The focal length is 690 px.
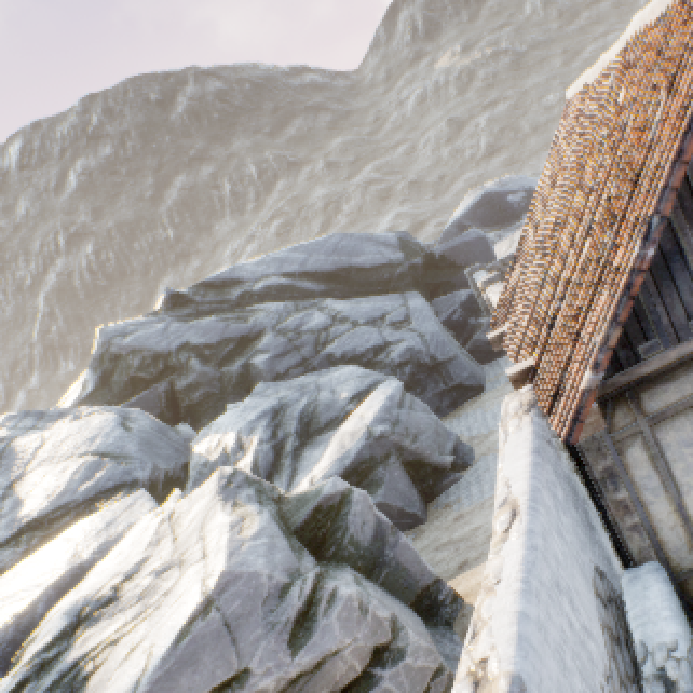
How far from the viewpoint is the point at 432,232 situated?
56158 millimetres

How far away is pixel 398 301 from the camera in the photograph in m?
23.8

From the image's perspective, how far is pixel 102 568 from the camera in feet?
32.5

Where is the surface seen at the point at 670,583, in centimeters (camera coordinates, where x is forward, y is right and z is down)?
(647, 334, 244)

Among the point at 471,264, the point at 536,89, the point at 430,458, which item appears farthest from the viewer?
the point at 536,89

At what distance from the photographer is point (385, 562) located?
953 centimetres

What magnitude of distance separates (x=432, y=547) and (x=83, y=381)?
57.2 ft

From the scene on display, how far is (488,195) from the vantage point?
3380 cm

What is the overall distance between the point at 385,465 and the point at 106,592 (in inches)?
264

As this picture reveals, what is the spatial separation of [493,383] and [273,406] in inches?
293

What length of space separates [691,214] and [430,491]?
990cm

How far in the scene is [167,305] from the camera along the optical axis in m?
26.3

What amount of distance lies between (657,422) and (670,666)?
2.34 m

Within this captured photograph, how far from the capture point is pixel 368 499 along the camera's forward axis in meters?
10.0

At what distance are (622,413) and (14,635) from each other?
8.92 metres

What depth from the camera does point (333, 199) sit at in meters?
78.5

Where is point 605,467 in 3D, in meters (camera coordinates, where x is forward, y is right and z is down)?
(6.65, 2.65, 1.24)

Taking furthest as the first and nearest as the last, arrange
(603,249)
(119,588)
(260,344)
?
(260,344) → (119,588) → (603,249)

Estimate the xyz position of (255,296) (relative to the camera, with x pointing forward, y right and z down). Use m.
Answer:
(25.97, -3.05, -1.61)

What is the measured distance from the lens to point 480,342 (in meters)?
24.3

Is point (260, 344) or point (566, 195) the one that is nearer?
point (566, 195)

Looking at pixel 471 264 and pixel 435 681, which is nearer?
pixel 435 681

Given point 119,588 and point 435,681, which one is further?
point 119,588
